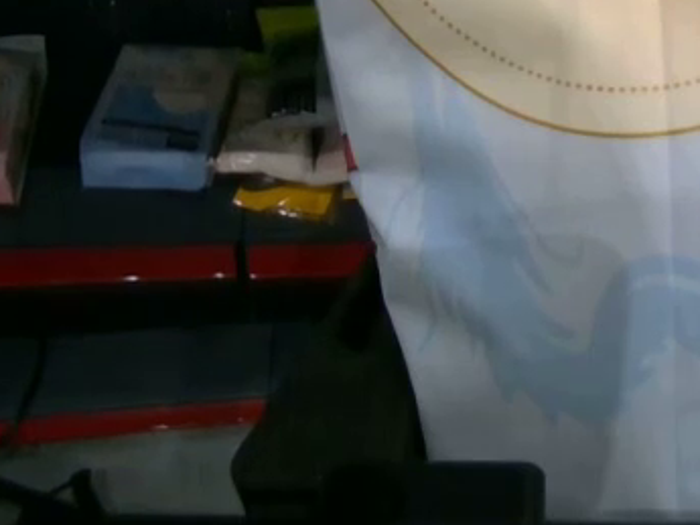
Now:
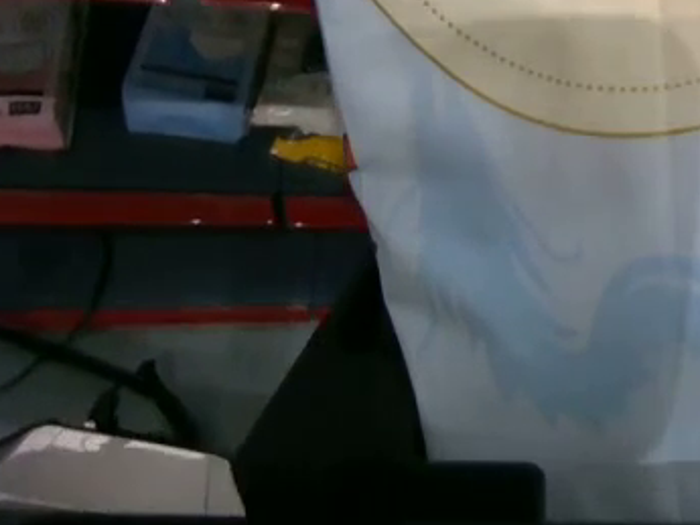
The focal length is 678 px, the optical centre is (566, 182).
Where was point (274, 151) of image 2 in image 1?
[237, 201]
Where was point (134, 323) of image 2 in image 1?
[66, 436]
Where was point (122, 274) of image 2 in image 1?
[56, 380]
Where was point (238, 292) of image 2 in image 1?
[187, 390]
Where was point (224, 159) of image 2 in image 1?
[184, 210]
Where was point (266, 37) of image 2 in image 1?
[230, 92]
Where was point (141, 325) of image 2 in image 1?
[73, 439]
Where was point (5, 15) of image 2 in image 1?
out of view
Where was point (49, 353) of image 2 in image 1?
out of view
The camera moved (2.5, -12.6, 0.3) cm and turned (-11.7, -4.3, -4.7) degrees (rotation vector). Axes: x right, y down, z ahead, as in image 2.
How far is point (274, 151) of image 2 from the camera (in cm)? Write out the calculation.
Match in image 1: (237, 201)
Lens distortion: small
Without the rotation = (237, 201) rotated by (11.7, 4.3, 4.7) degrees = (298, 38)
Shift in y = 38 - 151 = -113 px
Pixels from centre = 38 - 182 = -144 px
Depth = (focal length × move down - pixels from centre × move ahead) / shift = (678 × (-12.6) - (-144) × 0.3) / (-113) = (-8542.8 - (-43.2)) / (-113) = -8499.6 / (-113) = 75.2 cm
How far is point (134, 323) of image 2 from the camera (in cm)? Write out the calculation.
Match in image 1: (66, 436)
Lens distortion: small
Without the rotation = (66, 436) rotated by (11.7, 4.3, 4.7) degrees = (149, 244)
Shift in y = 244 - 323 = -79 px
Pixels from centre = 244 - 182 = 62 px
Depth = (focal length × move down - pixels from centre × move ahead) / shift = (678 × (-12.6) - 62 × 0.3) / (-79) = (-8542.8 - 18.6) / (-79) = -8561.4 / (-79) = 108.4 cm
